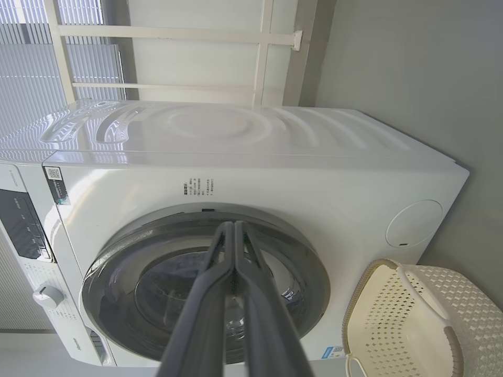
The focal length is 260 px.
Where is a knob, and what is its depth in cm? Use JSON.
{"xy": [48, 296], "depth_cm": 47.3}
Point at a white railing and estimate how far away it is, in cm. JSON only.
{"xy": [262, 38], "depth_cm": 99.0}
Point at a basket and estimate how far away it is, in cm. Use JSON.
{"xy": [427, 329], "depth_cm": 52.7}
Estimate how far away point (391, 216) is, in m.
0.45
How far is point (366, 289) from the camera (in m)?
0.54
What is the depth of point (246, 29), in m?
1.01
